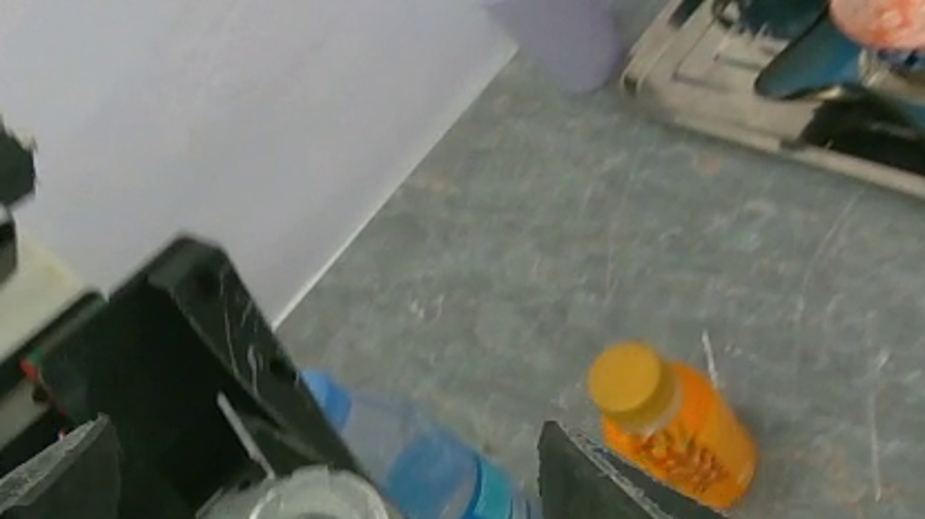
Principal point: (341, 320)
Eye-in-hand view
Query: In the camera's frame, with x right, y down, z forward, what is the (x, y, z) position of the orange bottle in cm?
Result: [16.3, 5.2, 43.1]
